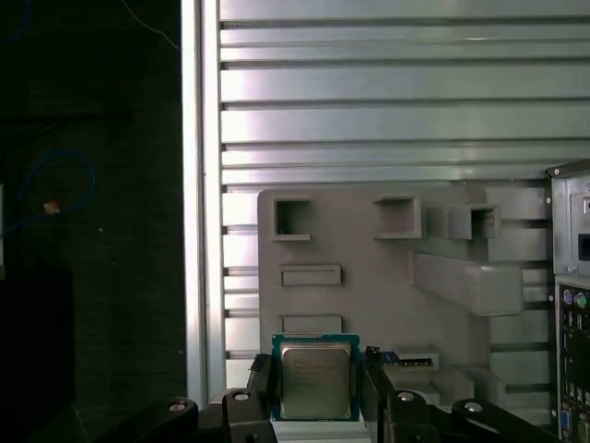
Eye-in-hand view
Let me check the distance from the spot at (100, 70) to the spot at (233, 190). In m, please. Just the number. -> 1.149
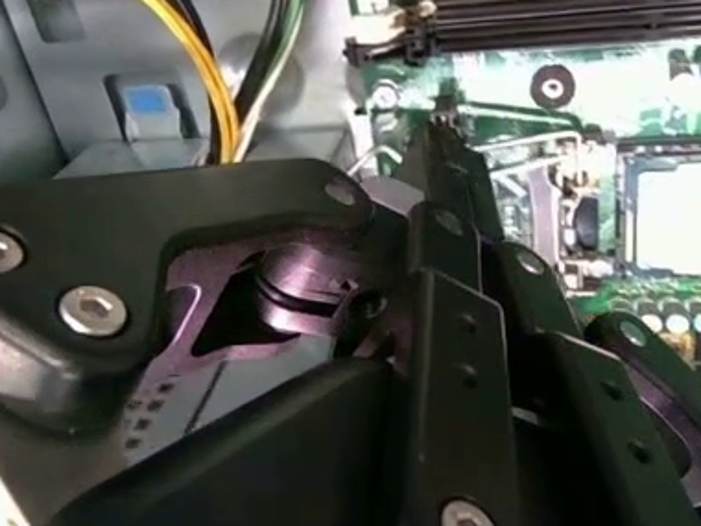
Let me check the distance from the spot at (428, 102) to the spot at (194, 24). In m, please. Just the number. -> 0.064
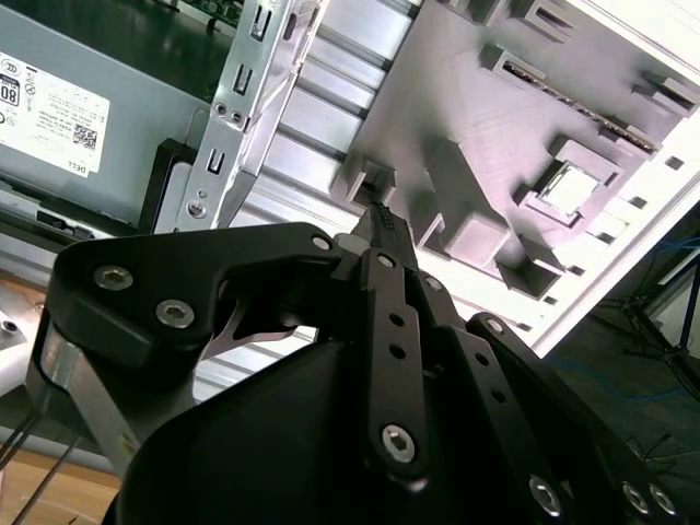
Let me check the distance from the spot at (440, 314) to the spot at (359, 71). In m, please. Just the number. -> 0.264
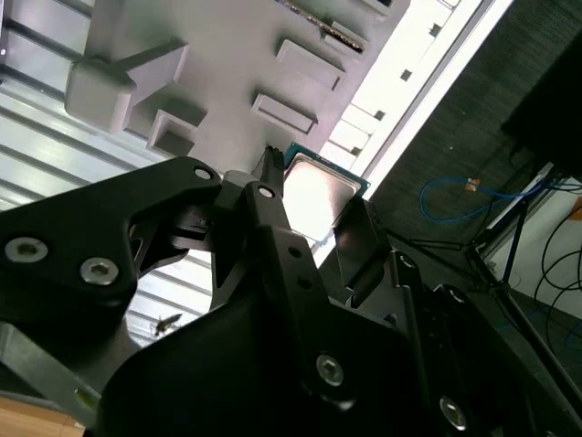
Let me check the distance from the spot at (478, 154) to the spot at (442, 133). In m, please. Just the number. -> 0.160
